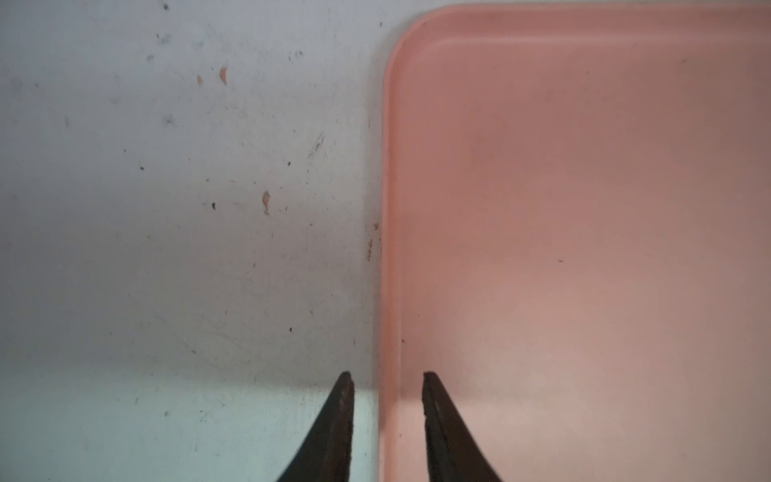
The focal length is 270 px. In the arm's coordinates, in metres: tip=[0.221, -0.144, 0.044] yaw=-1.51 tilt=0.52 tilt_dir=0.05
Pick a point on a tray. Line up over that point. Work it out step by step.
Tray: pixel (576, 280)
Going straight down, the gripper lands at: (386, 354)
Offset right in the image: about 0.087 m
Offset up in the image: about 0.033 m
Image right, in the arm's axes = (cos(yaw), sin(yaw)) = (cos(-1.51), sin(-1.51)) = (0.061, -0.998)
Image up, in the arm's axes = (-sin(yaw), cos(yaw)) = (0.998, 0.061)
Move = offset right * image right + offset up * image up = 0.087 * (0.061, -0.998) + 0.033 * (0.998, 0.061) = (0.038, -0.085) m
Target = tip + move = (0.221, -0.144) + (0.038, -0.085) = (0.259, -0.229) m
Length of the move = sqrt(0.038^2 + (-0.085)^2) = 0.093 m
Lined up to begin with (within 0.02 m)? 0.093 >= 0.02, so no
